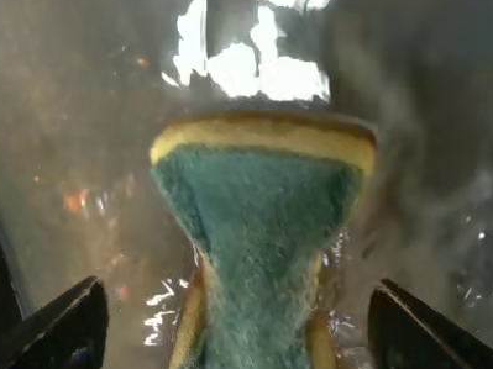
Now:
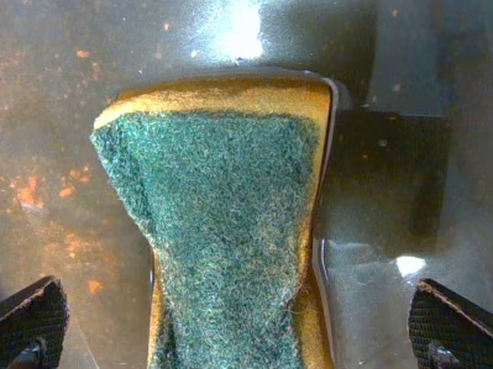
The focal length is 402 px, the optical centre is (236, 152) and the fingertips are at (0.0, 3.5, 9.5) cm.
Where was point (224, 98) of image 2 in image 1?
[276, 135]
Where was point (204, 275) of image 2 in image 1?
[244, 303]
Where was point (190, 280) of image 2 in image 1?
[230, 305]
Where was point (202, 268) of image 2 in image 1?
[243, 296]
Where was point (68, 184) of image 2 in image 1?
[111, 196]
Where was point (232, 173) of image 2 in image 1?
[283, 210]
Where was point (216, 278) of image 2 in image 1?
[255, 308]
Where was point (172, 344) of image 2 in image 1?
[202, 359]
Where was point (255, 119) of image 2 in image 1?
[309, 161]
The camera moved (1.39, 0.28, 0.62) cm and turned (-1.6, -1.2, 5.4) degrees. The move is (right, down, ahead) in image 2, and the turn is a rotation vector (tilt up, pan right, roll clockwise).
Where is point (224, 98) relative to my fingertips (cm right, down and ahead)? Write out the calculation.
In image 1: (276, 135)
Lens distortion: small
With the camera's turn undone = (276, 135) rotated by (1.6, 1.2, -5.4) degrees = (282, 120)
Disparity in x = 282 - 224 = 58 px
Pixels from centre = 282 - 236 = 46 px
Depth = (focal length * move right - pixels from centre * move ahead) / disparity = (402 * 1.39 - 46 * 0.62) / 58 = (558.78 - 28.52) / 58 = 530.26 / 58 = 9.1 cm
Right of the camera = (x - centre x) * depth / focal length = (224 - 236) * 9.1 / 402 = -0.3 cm
Down from the camera = (y - centre y) * depth / focal length = (98 - 152) * 9.1 / 402 = -1.2 cm
From the fingertips = (right, down, depth) - fingertips = (-0.3, -1.2, 9.1) - (0.0, 3.5, 9.5) = (-0.3, -4.7, -0.4) cm
If I closed now, would that point be between the fingertips? no
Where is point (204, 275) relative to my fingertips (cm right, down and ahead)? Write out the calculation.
In image 1: (244, 303)
Lens distortion: small
With the camera's turn undone = (244, 303) rotated by (1.6, 1.2, -5.4) degrees = (266, 289)
Disparity in x = 266 - 204 = 62 px
Pixels from centre = 266 - 236 = 30 px
Depth = (focal length * move right - pixels from centre * move ahead) / disparity = (402 * 1.39 - 30 * 0.62) / 62 = (558.78 - 18.6) / 62 = 540.18 / 62 = 8.7 cm
Right of the camera = (x - centre x) * depth / focal length = (204 - 236) * 8.7 / 402 = -0.7 cm
Down from the camera = (y - centre y) * depth / focal length = (275 - 152) * 8.7 / 402 = 2.7 cm
From the fingertips = (right, down, depth) - fingertips = (-0.7, 2.7, 8.7) - (0.0, 3.5, 9.5) = (-0.7, -0.8, -0.8) cm
If I closed now, would that point be between the fingertips? maybe
